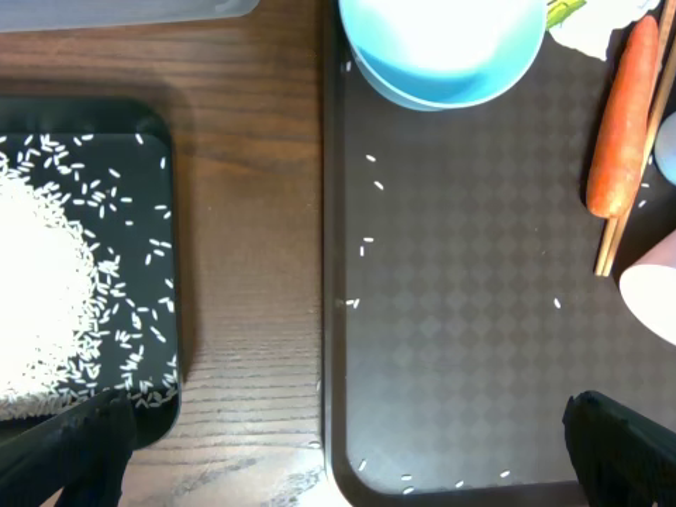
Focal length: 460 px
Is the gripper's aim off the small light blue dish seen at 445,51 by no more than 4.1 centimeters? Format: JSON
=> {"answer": false}
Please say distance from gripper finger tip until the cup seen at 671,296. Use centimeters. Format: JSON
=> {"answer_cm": 30.8}
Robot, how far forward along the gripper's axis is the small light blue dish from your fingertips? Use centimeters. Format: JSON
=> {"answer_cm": 25.0}
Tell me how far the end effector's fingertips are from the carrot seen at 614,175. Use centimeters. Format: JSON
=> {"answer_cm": 26.9}
